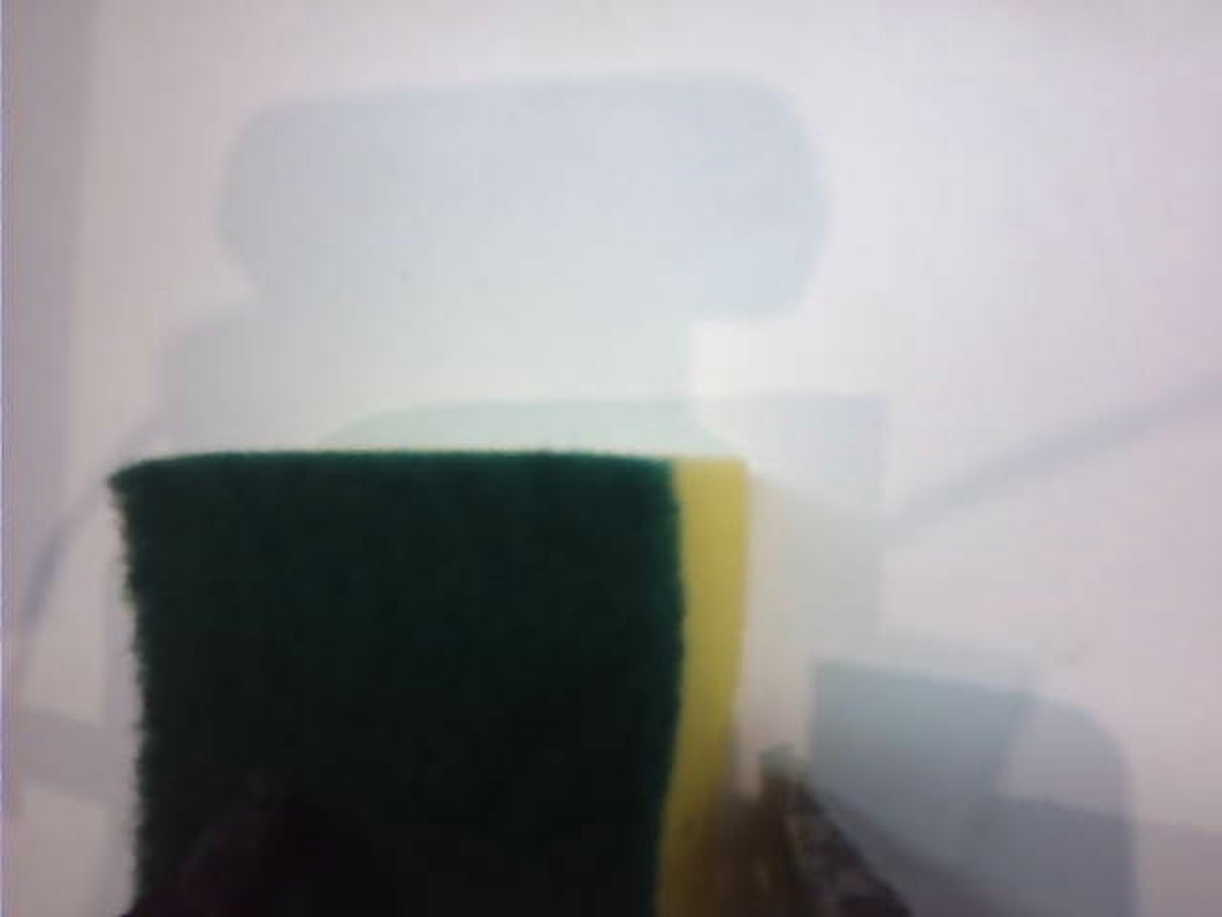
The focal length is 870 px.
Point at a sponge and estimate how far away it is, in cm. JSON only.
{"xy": [468, 648], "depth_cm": 8.8}
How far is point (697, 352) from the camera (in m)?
0.113
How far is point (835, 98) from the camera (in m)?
0.107
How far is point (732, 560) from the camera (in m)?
0.105
